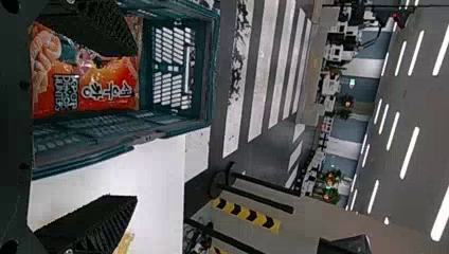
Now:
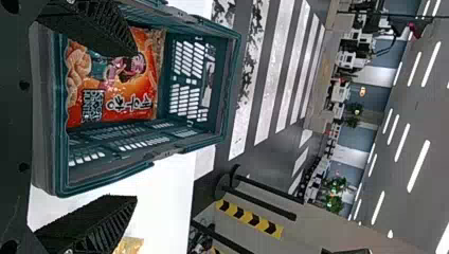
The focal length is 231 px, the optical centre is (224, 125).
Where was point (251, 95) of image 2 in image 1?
[242, 91]
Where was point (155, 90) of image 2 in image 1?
[135, 78]
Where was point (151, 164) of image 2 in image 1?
[131, 148]
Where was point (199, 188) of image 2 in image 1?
[195, 188]
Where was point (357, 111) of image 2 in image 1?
[348, 103]
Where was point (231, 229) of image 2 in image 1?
[229, 226]
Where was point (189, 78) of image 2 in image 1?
[170, 66]
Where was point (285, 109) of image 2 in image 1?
[276, 104]
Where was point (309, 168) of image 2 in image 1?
[304, 162]
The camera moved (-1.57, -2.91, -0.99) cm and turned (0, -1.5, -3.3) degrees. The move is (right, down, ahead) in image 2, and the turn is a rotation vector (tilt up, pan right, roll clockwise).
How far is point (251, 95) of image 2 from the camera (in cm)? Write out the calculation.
Same point in image 1: (242, 91)
Lens distortion: small
With the camera's turn undone = (242, 91) rotated by (0, 1.5, 3.3) degrees = (250, 92)
Disparity in y = 92 - 95 = -3 px, too small to triangulate
Estimated depth ≈ 279.2 cm
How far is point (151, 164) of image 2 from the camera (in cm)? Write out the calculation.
Same point in image 1: (131, 148)
Lens distortion: small
With the camera's turn undone = (131, 148) rotated by (0, 1.5, 3.3) degrees = (137, 143)
Disparity in y = 143 - 164 = -21 px
Pixels from centre = 143 - 125 = 18 px
Depth = (focal length × move down - pixels from centre × move ahead) / disparity = (231 × (-2.91) - 18 × (-0.99)) / (-21) = (-672.21 - (-17.82)) / (-21) = -654.39 / (-21) = 31.2 cm
